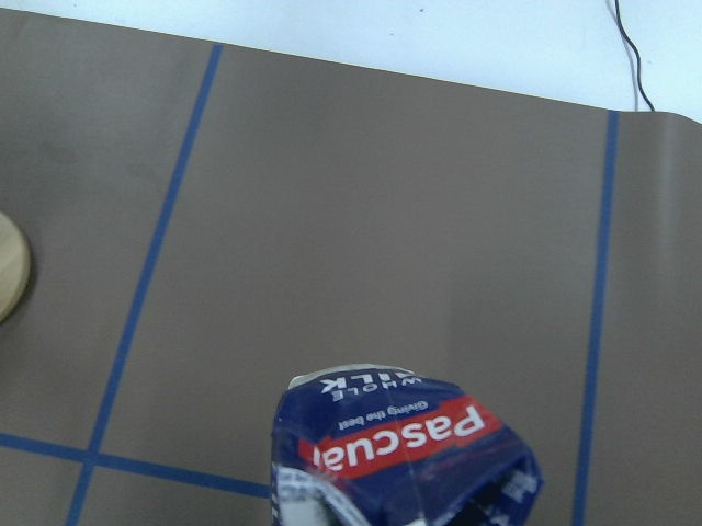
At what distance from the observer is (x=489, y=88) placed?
0.51 meters

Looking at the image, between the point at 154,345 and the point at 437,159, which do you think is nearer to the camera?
the point at 154,345

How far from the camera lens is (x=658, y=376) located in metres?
0.44

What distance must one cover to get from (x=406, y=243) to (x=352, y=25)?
249mm

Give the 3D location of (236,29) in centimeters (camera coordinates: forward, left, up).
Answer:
(53.2, 12.0, 24.8)

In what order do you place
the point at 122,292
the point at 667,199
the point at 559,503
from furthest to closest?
the point at 667,199, the point at 122,292, the point at 559,503

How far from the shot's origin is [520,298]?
1.489 ft

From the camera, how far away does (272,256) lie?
45.9 cm

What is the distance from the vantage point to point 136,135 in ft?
1.59

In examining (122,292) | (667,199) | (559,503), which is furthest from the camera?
(667,199)

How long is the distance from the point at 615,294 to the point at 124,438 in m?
0.44

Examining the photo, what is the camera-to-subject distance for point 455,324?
447 millimetres

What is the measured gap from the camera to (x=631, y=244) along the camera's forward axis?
18.43 inches

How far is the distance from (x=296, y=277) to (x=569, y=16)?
1.333ft

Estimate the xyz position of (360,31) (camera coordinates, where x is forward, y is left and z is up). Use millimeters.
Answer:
(535, -9, 247)

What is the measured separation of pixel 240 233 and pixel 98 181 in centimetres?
14.4

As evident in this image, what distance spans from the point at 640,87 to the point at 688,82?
52 millimetres

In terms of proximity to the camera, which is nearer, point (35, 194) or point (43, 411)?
point (43, 411)

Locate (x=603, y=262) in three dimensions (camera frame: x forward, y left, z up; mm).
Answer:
(463, -229, 3)

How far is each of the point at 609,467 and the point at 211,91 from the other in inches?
19.41

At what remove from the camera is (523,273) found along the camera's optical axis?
0.46m

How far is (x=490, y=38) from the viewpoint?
0.54 meters
